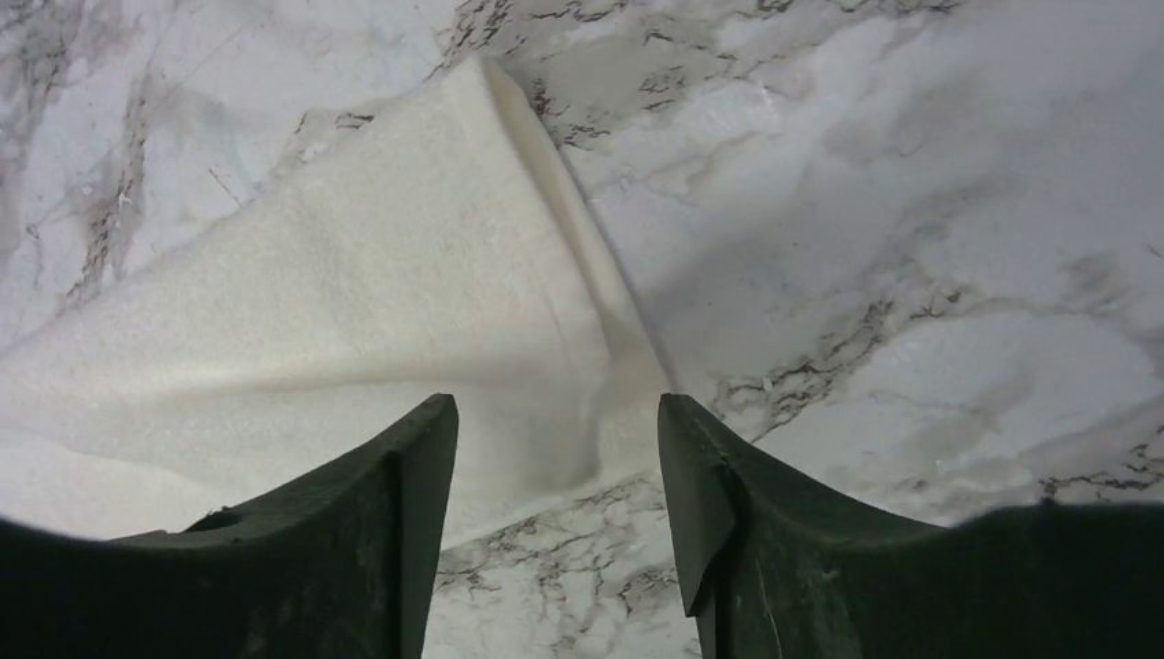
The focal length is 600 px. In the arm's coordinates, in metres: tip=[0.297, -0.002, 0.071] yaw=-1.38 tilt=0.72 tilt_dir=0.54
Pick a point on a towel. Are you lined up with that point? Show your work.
Towel: pixel (409, 278)
Going straight down, the gripper lands at: (614, 352)
Error right in the picture ≈ -0.072 m
Error up in the picture ≈ 0.025 m
Picture right, in the arm's axes = (cos(yaw), sin(yaw)) = (cos(-1.38), sin(-1.38)) = (0.190, -0.982)
Picture up, in the arm's axes = (-sin(yaw), cos(yaw)) = (0.982, 0.190)
Move = error right · picture right + error up · picture up = -0.072 · (0.190, -0.982) + 0.025 · (0.982, 0.190) = (0.011, 0.075) m
Target = tip + move = (0.297, -0.002) + (0.011, 0.075) = (0.308, 0.073) m
Distance to move = √(0.011² + 0.075²) = 0.076 m
Lined up (within 0.02 m)? 0.076 ≥ 0.02, so no
